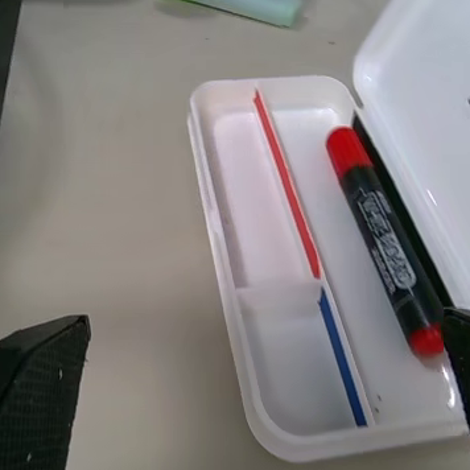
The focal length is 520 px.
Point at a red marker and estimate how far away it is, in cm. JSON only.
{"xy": [415, 304], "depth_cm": 19.9}
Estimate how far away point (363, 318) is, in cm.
21.4
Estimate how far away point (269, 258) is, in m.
0.231
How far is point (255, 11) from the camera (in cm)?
33.9
